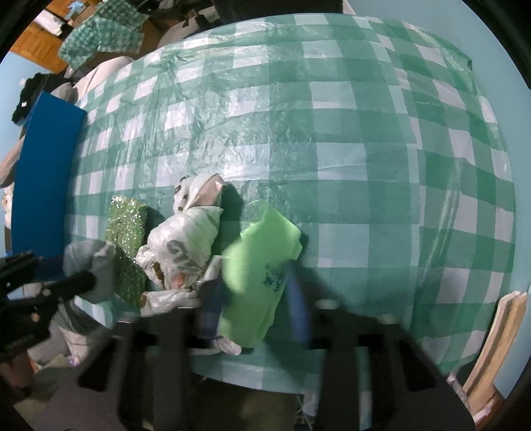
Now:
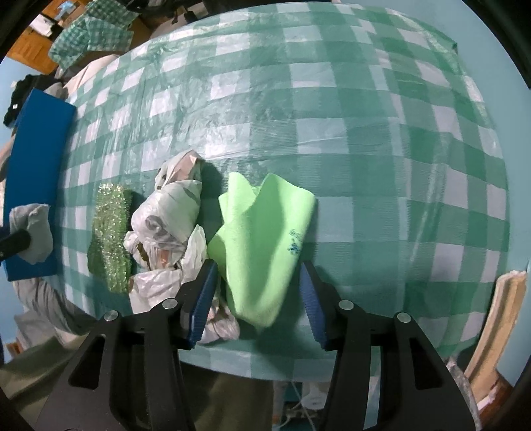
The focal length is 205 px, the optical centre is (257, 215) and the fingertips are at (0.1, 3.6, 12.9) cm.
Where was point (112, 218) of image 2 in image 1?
[126, 233]
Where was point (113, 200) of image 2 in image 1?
[127, 214]
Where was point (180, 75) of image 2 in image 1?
[196, 87]
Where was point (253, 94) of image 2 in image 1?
[273, 113]
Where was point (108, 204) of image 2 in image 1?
[121, 218]
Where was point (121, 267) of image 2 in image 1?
[135, 281]
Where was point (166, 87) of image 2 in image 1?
[182, 99]
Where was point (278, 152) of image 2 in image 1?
[298, 176]
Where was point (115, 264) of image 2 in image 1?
[129, 278]
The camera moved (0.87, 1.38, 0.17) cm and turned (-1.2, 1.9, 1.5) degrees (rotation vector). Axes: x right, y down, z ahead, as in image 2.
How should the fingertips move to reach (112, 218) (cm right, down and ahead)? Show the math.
In image 1: (126, 233)
Lens distortion: too large to triangulate
Depth ≈ 16.0 cm
Right of the camera ≈ -13.9 cm
Down from the camera ≈ 0.3 cm
From the fingertips = (right, down, depth) − fingertips = (-13.9, 0.3, 16.0) − (0.1, 3.6, 12.9) = (-14.0, -3.3, 3.1) cm
Between the fingers? no
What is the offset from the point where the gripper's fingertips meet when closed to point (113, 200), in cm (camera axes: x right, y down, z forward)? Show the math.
In image 1: (127, 214)
Lens distortion: too large to triangulate
Depth ≈ 16.4 cm
Right of the camera ≈ -14.1 cm
Down from the camera ≈ -1.5 cm
From the fingertips = (right, down, depth) − fingertips = (-14.1, -1.5, 16.4) − (0.1, 3.6, 12.9) = (-14.2, -5.1, 3.5) cm
Between the fingers? no
